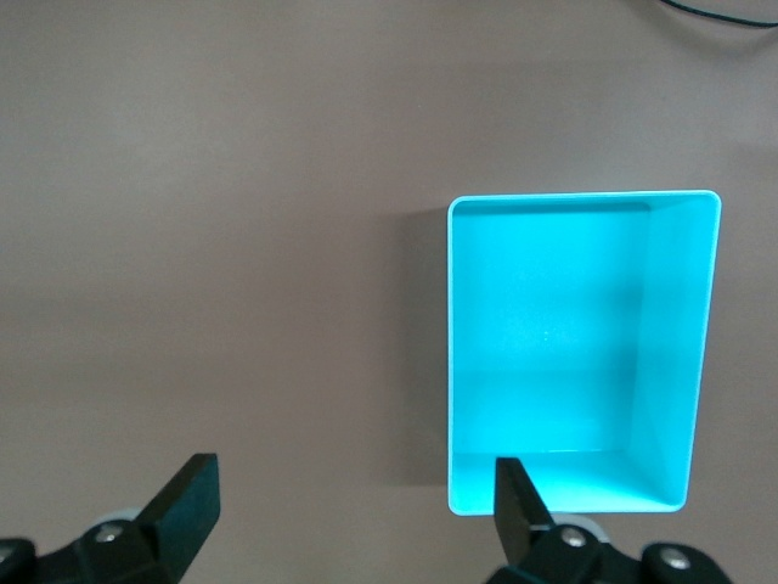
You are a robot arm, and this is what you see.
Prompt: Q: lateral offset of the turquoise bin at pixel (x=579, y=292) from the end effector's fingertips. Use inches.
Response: Around 8.9 in right.

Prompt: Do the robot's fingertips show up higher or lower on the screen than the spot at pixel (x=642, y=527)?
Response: In the camera image, the robot's fingertips appear higher than the spot at pixel (x=642, y=527).

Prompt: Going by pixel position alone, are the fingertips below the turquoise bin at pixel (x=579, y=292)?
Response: Yes.

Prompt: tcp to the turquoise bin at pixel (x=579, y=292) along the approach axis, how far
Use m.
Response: Approximately 0.367 m.

